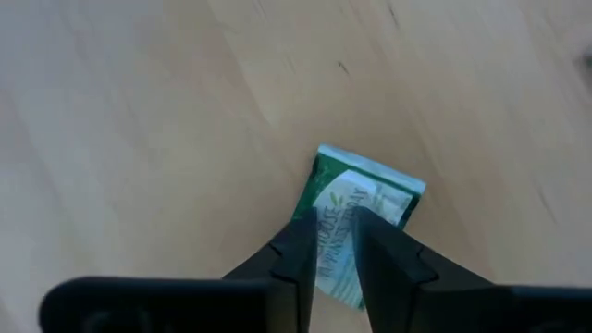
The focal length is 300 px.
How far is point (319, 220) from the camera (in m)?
0.107
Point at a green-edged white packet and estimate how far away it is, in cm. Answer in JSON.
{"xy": [350, 183], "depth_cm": 10.5}
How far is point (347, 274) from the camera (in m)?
0.105
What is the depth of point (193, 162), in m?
0.114
